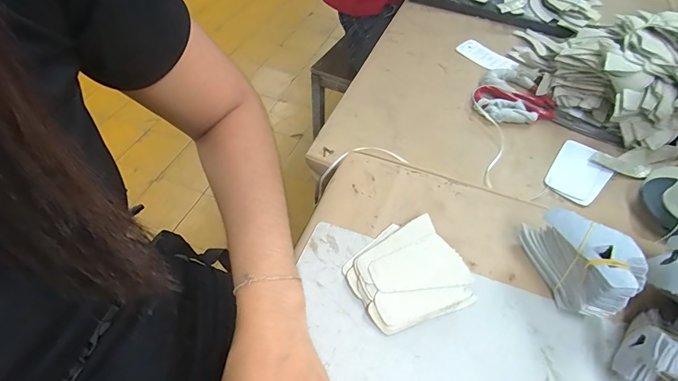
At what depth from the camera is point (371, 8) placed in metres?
0.853

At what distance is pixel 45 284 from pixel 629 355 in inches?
15.48

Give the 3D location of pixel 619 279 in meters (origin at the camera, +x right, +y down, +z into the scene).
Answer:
(0.215, 0.069, 0.291)

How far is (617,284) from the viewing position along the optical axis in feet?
0.948

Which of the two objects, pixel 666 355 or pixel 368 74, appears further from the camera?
pixel 368 74

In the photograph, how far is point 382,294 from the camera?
0.334m

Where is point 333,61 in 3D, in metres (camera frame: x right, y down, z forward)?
(-0.015, -0.349, 1.020)

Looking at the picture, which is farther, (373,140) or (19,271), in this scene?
(373,140)

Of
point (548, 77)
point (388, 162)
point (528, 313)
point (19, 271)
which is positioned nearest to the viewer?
point (19, 271)

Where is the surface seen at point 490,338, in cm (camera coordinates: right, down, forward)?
(13.2, 12.9, 32.9)

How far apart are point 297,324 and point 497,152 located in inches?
14.61

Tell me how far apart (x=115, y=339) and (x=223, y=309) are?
164 mm

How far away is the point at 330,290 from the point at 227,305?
18.1 centimetres

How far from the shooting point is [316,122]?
1159 mm

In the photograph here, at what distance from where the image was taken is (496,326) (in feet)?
1.100

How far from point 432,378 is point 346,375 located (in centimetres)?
7.0

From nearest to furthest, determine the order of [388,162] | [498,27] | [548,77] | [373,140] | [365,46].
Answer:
[388,162]
[373,140]
[548,77]
[498,27]
[365,46]

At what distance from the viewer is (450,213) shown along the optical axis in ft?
1.345

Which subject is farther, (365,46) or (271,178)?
(365,46)

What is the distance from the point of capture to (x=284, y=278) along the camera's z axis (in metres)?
0.296

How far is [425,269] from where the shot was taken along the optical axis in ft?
1.138

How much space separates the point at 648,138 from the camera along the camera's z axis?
50.7 centimetres

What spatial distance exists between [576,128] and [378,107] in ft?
0.947
